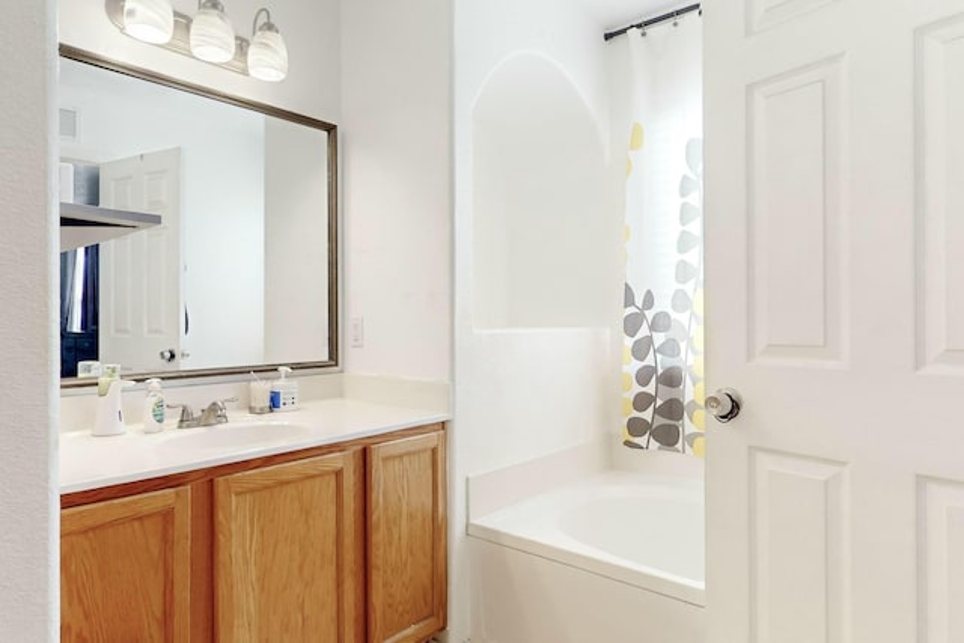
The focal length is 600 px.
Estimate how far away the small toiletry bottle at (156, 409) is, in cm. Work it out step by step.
Opposite edges: (156, 378), (154, 433)
Real size: about 16.3 cm
Size in pixels = sqrt((156 - 154)^2 + (433 - 378)^2) = 55 px
Distance = focal length * real size / size in pixels = 600 * 16.3 / 55 = 177.8 cm
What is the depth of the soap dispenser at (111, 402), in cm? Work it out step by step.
Opposite edges: (117, 375), (109, 436)
Real size: about 17.2 cm
Size in pixels = sqrt((117 - 109)^2 + (436 - 375)^2) = 62 px
Distance = focal length * real size / size in pixels = 600 * 17.2 / 62 = 166.5 cm
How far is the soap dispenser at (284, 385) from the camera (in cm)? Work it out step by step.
Opposite edges: (284, 366), (284, 409)
Real size: about 15.3 cm
Size in pixels = 409 - 366 = 43 px
Distance = focal length * real size / size in pixels = 600 * 15.3 / 43 = 213.5 cm
